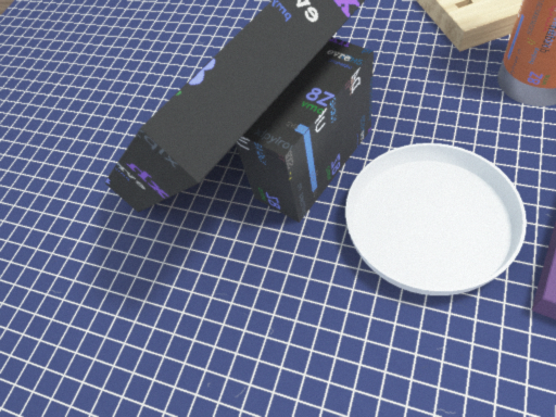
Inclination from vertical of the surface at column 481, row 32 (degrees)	1
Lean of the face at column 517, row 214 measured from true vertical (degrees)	11
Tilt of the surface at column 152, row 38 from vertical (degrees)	90
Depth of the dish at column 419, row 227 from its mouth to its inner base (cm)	1.2
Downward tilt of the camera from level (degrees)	57
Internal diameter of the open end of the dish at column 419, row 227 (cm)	8.7
